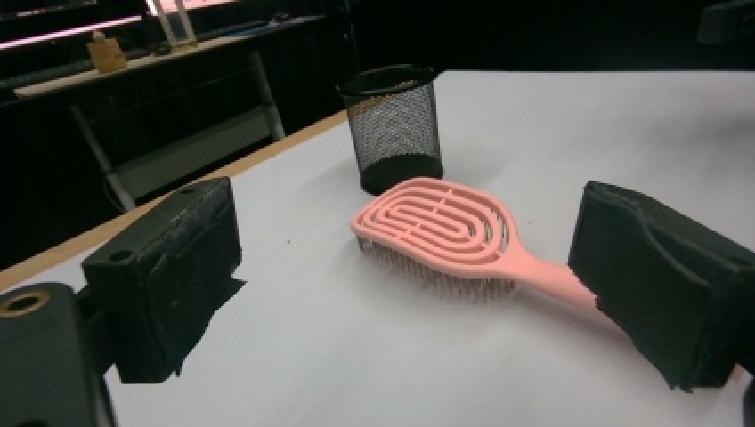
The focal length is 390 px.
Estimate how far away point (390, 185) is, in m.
0.36
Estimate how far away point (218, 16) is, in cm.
161.2
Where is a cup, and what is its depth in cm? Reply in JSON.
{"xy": [394, 128], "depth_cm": 32.9}
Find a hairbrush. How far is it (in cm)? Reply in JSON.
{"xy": [446, 230], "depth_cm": 24.3}
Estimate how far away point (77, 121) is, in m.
1.32
